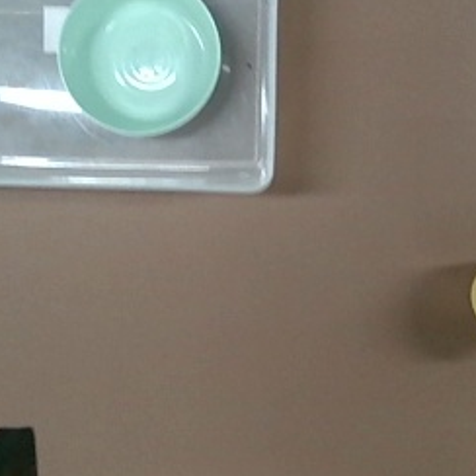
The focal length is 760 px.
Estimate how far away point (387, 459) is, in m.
0.616
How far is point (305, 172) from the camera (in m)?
0.602
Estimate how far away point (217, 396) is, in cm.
61.1
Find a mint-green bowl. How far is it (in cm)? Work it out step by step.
Position in the image: (137, 47)
Edges: (59, 53), (219, 53)
Apparent span = 219 − 59 = 160 px
Real span ≈ 12.1 cm
Depth = focal length × real span / apparent span = 760 × 12.1 / 160 = 57.5 cm
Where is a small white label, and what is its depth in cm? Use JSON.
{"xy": [55, 16], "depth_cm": 59.4}
